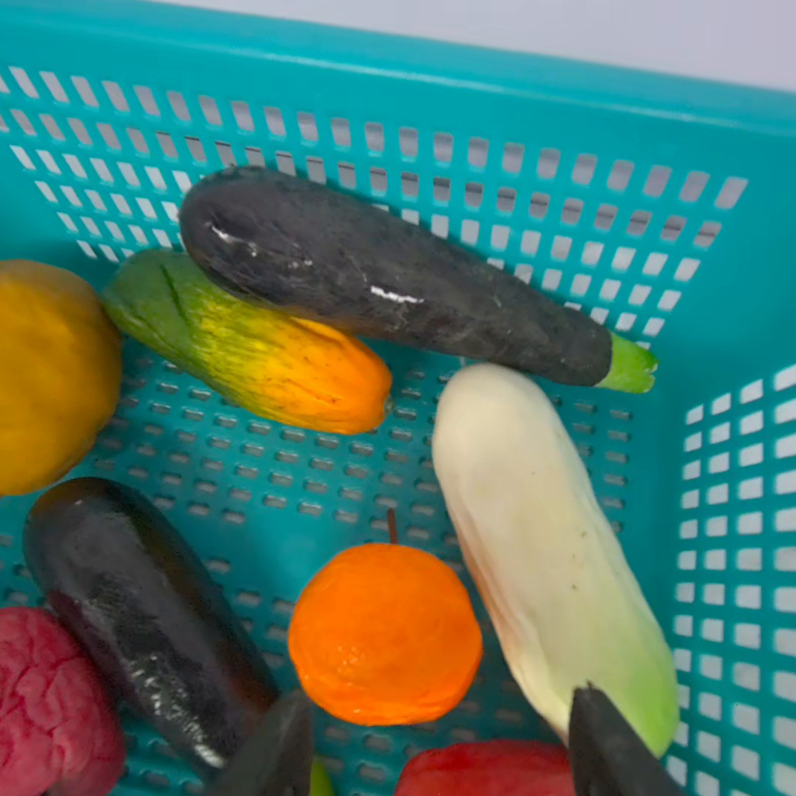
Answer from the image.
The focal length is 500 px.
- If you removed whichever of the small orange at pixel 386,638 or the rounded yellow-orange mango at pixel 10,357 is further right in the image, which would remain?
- the rounded yellow-orange mango
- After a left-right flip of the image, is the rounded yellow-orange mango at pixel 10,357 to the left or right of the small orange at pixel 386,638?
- right
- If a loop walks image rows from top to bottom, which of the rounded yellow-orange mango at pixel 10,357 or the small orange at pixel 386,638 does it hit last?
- the small orange
